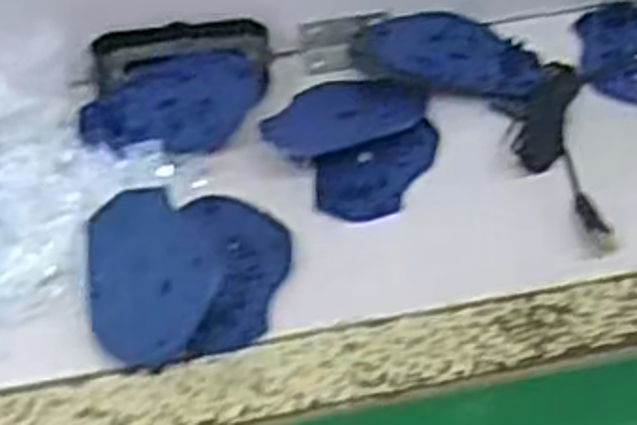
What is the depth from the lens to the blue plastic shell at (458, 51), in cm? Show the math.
Edge pixels: (360, 31), (540, 79)
True size across the view ≈ 11.9 cm
Size in the image = √((540 - 360)² + (79 - 31)²) = 186 px
Focal length ≈ 1120 px
Distance from the camera = focal length × true size / size in the image = 1120 × 11.9 / 186 = 71.7 cm
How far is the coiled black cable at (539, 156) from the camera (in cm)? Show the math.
Edge pixels: (538, 81), (617, 248)
True size across the view ≈ 11.0 cm
Size in the image = √((617 - 538)² + (248 - 81)²) = 185 px
Distance from the camera = focal length × true size / size in the image = 1120 × 11.0 / 185 = 66.6 cm
